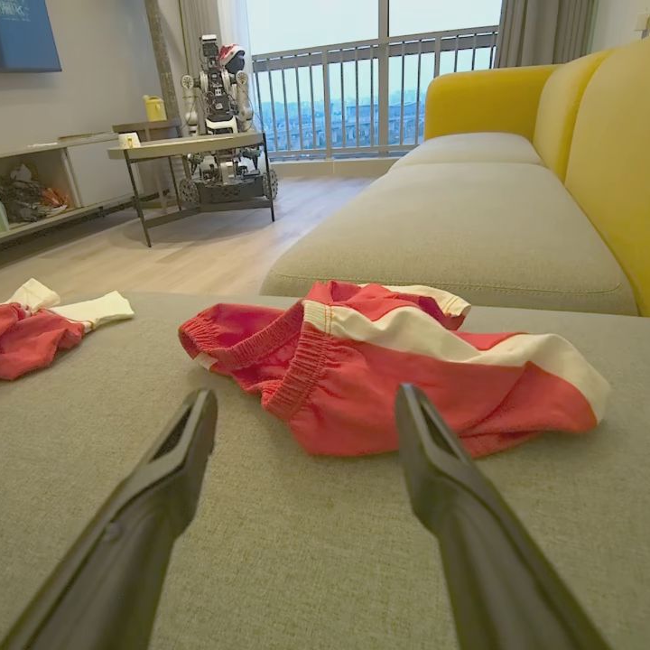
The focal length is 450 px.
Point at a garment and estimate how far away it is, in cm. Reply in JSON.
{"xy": [323, 355], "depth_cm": 25.2}
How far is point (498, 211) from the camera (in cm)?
84.1
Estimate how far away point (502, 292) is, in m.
0.609
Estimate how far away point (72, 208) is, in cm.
248.1
